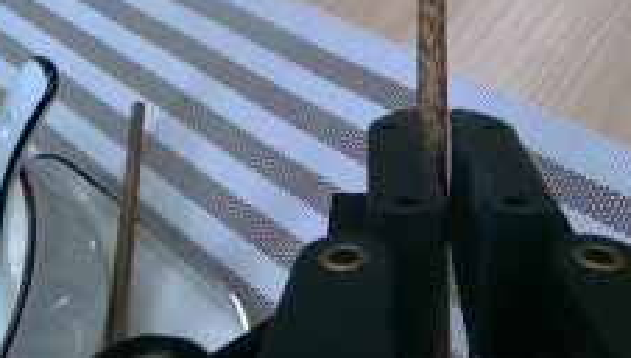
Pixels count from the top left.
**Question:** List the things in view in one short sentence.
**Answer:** There is a black gripper holding a brown stick, another brown stick, a white bowl, a white spoon with a dark edge, a white tray with a dark rim, and a placemat on a wooden table.

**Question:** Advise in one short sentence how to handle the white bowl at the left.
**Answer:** Grip it gently and keep it level so it doesn't tip or chip.

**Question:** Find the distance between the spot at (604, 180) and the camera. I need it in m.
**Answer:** That's 0.184 m.

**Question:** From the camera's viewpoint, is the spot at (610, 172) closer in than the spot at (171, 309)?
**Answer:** yes

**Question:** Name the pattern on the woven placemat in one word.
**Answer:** Striped

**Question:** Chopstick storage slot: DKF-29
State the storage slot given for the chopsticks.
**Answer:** Slot DKF-29

